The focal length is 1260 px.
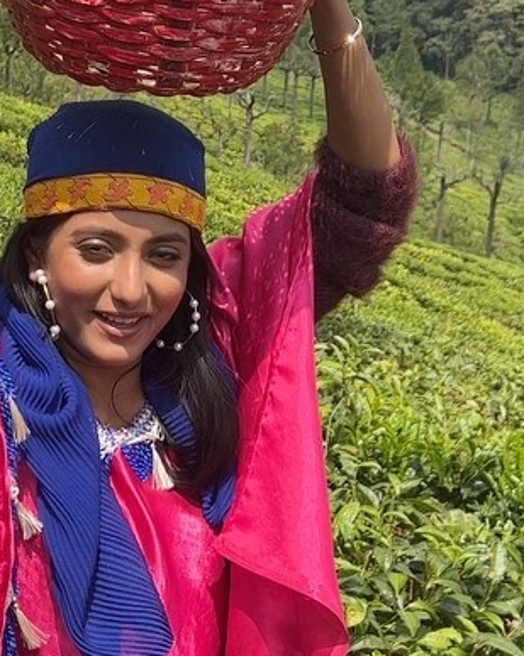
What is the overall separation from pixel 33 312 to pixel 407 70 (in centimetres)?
2933

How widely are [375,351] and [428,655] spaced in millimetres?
3084

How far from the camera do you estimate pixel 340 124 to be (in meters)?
1.63

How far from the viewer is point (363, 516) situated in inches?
89.3

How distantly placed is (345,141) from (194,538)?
0.54 metres

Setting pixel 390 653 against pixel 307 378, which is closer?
pixel 307 378

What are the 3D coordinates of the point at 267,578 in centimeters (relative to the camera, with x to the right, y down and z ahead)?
(1, 30, 154)

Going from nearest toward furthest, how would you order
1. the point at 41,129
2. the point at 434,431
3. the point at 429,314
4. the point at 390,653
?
the point at 41,129 < the point at 390,653 < the point at 434,431 < the point at 429,314

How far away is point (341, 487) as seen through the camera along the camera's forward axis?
250 cm

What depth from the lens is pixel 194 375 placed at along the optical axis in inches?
65.6

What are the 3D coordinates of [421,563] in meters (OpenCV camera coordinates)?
(0.27, 0.40, 2.20)

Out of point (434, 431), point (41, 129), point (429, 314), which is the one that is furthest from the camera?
point (429, 314)

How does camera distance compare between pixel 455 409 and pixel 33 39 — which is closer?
pixel 33 39

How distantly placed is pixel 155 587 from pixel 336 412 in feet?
4.38

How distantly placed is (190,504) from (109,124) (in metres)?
0.50

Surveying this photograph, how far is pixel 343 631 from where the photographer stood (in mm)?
1558

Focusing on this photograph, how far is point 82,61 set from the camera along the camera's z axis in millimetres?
1346

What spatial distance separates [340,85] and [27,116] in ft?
60.2

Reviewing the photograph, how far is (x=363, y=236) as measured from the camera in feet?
5.54

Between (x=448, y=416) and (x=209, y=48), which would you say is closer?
(x=209, y=48)

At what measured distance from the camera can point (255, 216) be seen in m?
1.76

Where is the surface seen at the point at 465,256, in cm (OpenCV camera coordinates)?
(391, -139, 2438)

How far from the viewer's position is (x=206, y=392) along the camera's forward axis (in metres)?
1.66
